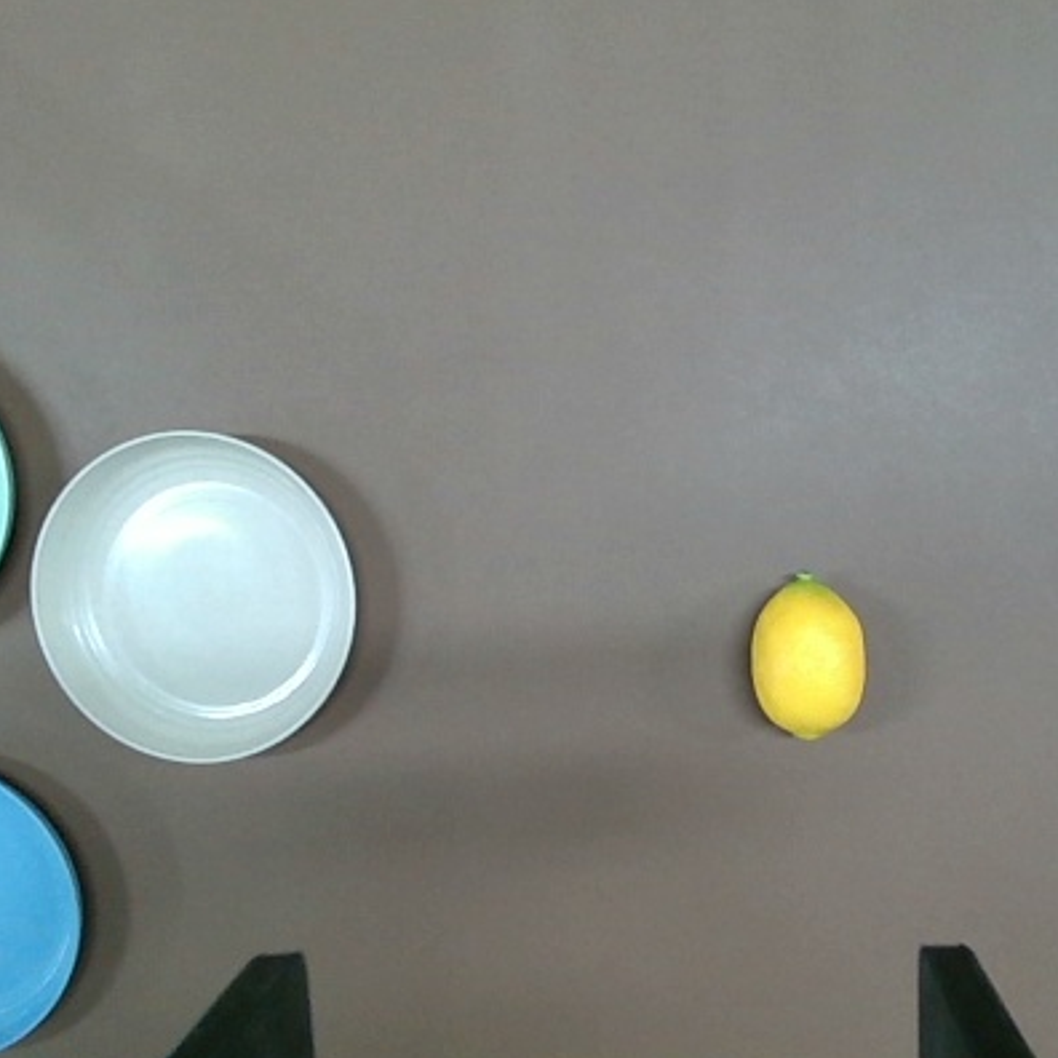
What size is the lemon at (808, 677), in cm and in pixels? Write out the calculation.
True size ≈ 9.0 cm
Opposite edges: (808, 575), (808, 738)
Size in the image = 738 − 575 = 163 px
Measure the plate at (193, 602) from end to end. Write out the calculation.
True size ≈ 19.6 cm
Opposite edges: (74, 478), (310, 714)
Size in the image = √((310 − 74)² + (714 − 478)²) = 334 px
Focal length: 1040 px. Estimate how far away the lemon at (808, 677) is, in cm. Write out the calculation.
Depth = focal length × true size ÷ size in the image = 1040 × 9.0 ÷ 163 = 57.4 cm
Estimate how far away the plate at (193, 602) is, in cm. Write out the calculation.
Depth = focal length × true size ÷ size in the image = 1040 × 19.6 ÷ 334 = 61.0 cm
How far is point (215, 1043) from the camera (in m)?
0.122
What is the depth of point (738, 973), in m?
0.635
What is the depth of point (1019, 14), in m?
0.568
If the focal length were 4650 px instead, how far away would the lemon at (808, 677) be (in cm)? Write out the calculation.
Depth = focal length × true size ÷ size in the image = 4650 × 9.0 ÷ 163 = 256.7 cm
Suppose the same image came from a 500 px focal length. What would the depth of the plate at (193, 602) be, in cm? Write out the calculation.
Depth = focal length × true size ÷ size in the image = 500 × 19.6 ÷ 334 = 29.3 cm
